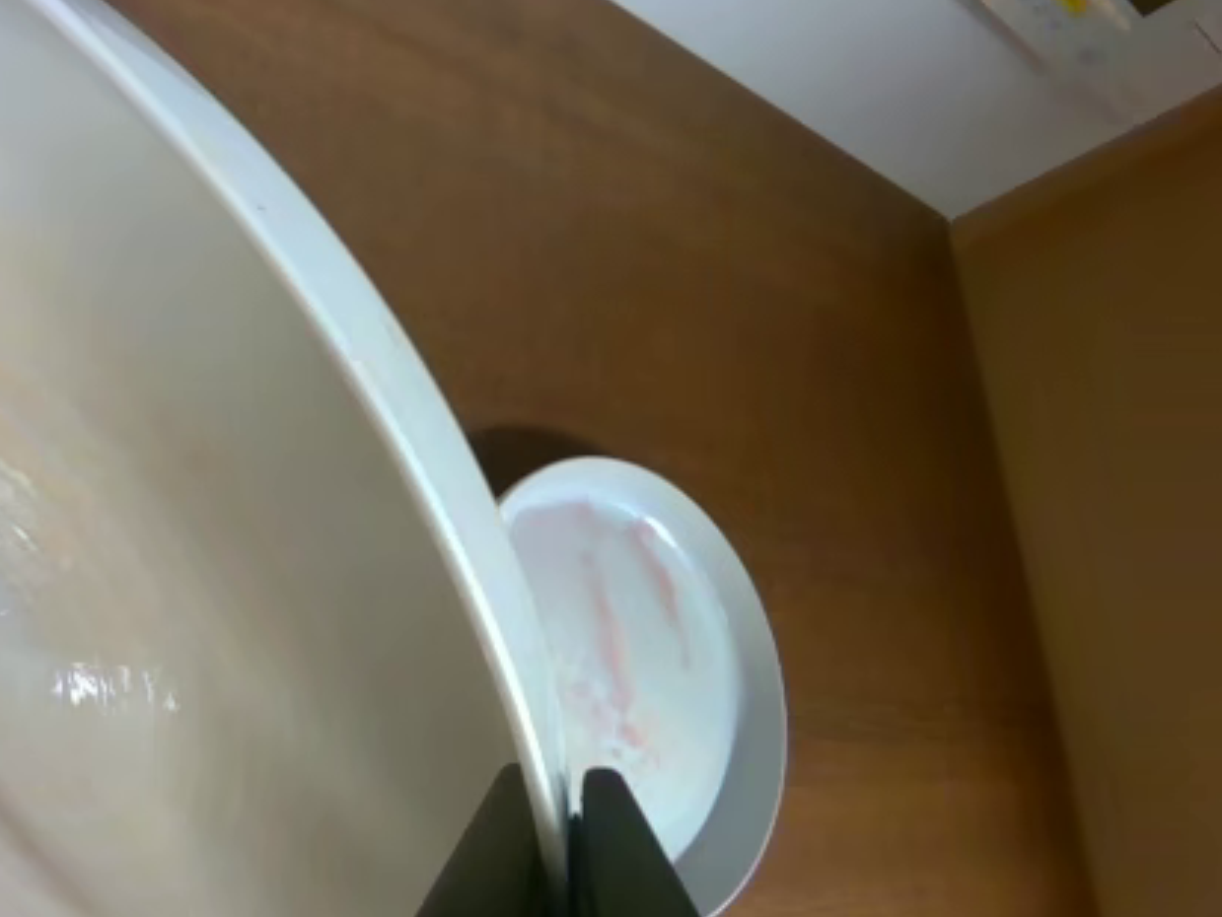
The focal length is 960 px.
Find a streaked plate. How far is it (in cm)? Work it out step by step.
Position in the image: (637, 646)
Opposite edges: (608, 460), (722, 911)
Span in the image = √((722 - 608)² + (911 - 460)²) = 465 px
Real span ≈ 18.8 cm
Depth = focal length × real span / span in the image = 960 × 18.8 / 465 = 38.8 cm
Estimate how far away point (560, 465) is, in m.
0.38
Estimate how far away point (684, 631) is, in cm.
43.8
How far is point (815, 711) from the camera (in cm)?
48.6
